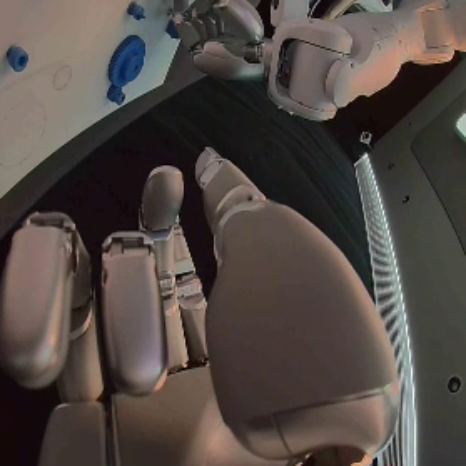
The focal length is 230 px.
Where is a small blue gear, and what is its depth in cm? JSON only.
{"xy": [127, 59], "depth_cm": 22.9}
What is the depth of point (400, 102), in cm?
217.8
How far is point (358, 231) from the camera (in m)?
1.766
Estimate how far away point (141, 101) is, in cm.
37.7
